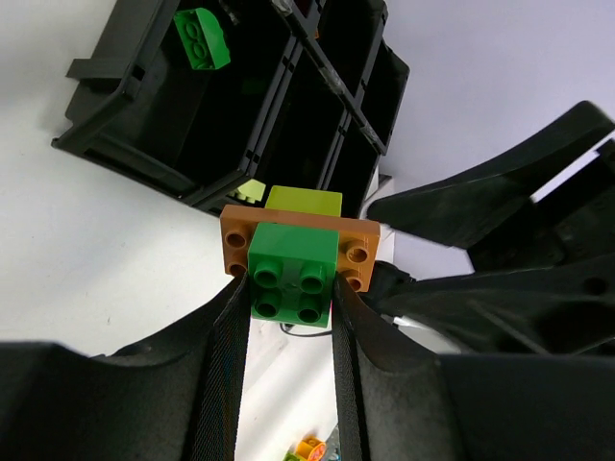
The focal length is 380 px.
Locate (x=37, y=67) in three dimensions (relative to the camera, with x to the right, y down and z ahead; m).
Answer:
(-0.175, -0.108, 0.243)

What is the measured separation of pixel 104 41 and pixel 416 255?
0.74m

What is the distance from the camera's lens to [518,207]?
211 millimetres

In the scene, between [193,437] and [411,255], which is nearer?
[193,437]

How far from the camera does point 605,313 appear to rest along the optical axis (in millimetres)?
151

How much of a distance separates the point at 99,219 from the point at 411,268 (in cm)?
71.9

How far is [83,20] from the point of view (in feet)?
0.85

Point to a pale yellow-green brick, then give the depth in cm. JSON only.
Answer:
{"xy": [303, 201], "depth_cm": 15.8}

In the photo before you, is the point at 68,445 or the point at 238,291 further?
the point at 238,291

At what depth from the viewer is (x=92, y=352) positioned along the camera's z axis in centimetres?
32.1

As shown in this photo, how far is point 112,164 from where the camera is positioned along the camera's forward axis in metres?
0.27

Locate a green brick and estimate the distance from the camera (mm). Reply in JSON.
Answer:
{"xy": [203, 39], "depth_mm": 313}

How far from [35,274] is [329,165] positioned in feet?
0.95

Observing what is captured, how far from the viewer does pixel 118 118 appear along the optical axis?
0.29 m

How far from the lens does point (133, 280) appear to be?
33.8cm

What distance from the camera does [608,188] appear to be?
0.585 ft

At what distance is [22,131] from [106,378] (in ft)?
0.89

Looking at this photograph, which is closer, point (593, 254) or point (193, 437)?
point (193, 437)

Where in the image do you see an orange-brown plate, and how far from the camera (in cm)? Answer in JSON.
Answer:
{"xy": [241, 241], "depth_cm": 15.1}

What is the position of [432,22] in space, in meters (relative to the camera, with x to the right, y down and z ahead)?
(0.202, -0.335, 0.593)
